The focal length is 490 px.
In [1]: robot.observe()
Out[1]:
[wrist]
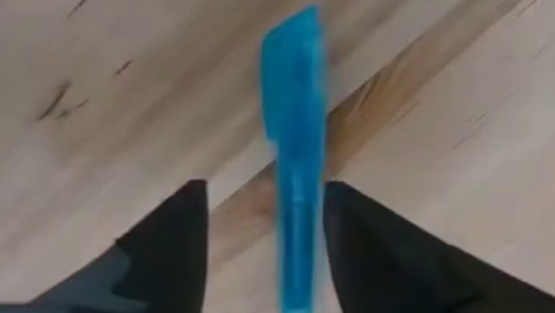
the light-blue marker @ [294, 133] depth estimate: 12.7 centimetres
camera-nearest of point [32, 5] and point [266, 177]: point [32, 5]
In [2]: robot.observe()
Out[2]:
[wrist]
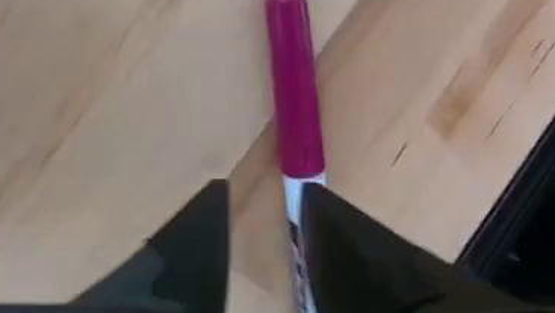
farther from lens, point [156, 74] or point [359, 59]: point [359, 59]
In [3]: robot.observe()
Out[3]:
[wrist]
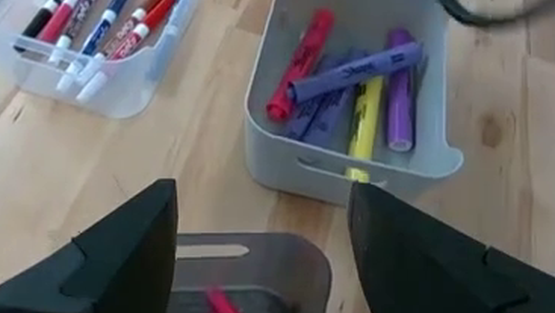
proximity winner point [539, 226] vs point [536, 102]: point [539, 226]
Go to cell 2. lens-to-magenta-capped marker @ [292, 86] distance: 12.0 centimetres
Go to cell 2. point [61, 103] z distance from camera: 10.2 centimetres
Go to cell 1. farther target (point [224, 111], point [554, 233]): point [554, 233]
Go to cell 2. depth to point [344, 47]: 13.1 centimetres
